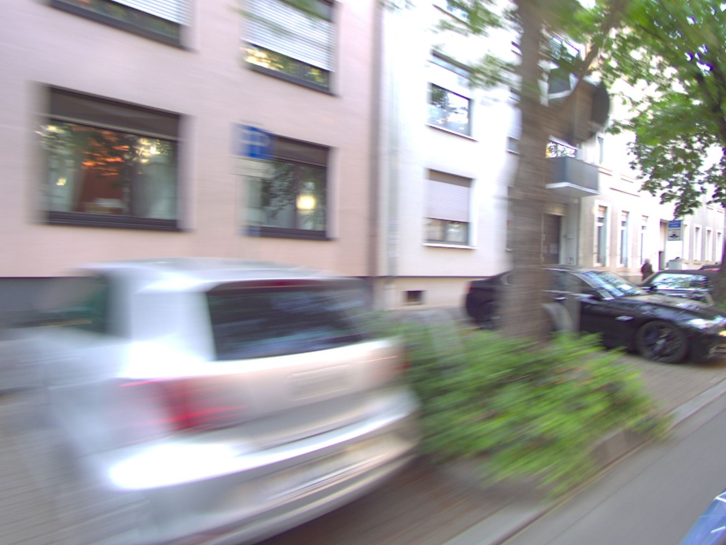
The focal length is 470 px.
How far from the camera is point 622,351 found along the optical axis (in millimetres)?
7920

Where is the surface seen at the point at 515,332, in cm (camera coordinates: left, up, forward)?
(-310, -117, 966)

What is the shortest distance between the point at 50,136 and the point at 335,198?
5.20 m

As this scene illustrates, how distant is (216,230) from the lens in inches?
329

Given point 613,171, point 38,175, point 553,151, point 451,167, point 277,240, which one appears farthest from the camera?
point 613,171

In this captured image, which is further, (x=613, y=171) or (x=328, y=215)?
(x=613, y=171)

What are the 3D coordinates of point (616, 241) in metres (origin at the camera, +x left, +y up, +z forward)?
(-10.84, 1.29, 20.24)

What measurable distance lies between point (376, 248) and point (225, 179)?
3.77 metres

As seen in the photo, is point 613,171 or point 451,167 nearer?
point 451,167

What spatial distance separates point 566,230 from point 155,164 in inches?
607

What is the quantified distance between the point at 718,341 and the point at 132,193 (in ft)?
30.3

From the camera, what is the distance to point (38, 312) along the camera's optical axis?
3392 mm

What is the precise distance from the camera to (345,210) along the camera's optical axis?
10.3 m

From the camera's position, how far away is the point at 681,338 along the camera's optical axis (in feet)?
24.0

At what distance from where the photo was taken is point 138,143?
7.61 m

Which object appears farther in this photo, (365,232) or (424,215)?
(424,215)

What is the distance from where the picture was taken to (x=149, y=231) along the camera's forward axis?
760cm

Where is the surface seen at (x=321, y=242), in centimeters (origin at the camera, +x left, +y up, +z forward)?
(88, 62, 991)

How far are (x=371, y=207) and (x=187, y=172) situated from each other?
167 inches

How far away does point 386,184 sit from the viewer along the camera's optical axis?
36.3 feet

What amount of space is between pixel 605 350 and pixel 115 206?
28.6 feet

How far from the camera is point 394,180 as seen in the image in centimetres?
1111

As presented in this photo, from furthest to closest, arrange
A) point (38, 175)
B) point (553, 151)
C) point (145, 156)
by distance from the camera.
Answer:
point (145, 156) > point (38, 175) > point (553, 151)
